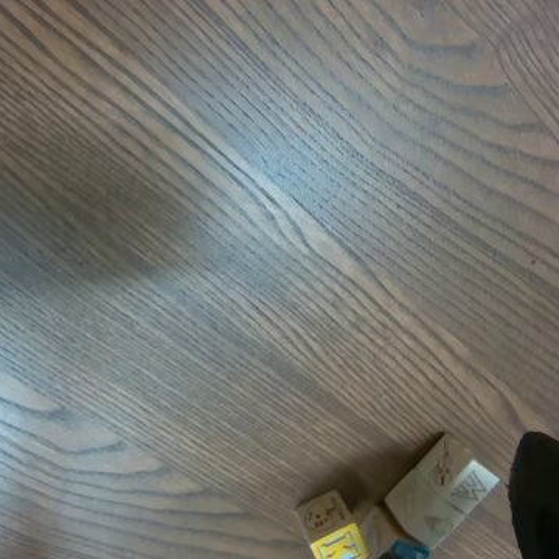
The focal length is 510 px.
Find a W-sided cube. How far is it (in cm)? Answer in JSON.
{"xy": [449, 482], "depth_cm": 30.1}
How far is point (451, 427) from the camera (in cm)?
32.6
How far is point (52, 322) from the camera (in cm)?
25.4
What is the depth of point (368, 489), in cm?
32.7
